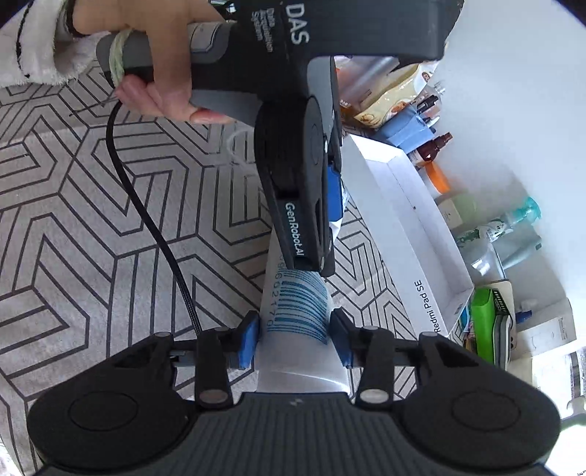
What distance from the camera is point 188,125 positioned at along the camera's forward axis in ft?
0.728

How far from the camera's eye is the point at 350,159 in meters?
0.316

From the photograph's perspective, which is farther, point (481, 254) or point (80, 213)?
point (481, 254)

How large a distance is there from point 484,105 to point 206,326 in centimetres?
61.1

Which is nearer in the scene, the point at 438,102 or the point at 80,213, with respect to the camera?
the point at 80,213

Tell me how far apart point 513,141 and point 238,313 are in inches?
22.84

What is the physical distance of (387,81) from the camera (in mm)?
355

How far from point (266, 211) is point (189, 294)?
0.340ft

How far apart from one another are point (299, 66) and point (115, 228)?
0.145 m

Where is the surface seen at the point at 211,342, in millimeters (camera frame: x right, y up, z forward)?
(-27, -29, 82)

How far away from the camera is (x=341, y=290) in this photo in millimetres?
251

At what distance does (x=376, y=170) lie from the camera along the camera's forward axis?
417 mm

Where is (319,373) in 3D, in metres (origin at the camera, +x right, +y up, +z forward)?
(0.010, -0.050, 0.104)

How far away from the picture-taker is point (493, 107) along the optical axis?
0.385 m

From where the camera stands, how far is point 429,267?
0.389 meters

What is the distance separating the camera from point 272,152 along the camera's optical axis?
98 millimetres

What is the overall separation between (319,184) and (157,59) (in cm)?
9.7

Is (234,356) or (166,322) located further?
(166,322)

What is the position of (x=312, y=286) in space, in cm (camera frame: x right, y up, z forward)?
(0.9, -1.7, 13.9)

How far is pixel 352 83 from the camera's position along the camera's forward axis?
0.372m

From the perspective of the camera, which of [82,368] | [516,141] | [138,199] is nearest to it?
[82,368]

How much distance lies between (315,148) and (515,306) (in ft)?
1.911

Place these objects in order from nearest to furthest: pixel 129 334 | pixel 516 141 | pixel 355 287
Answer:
pixel 129 334
pixel 355 287
pixel 516 141
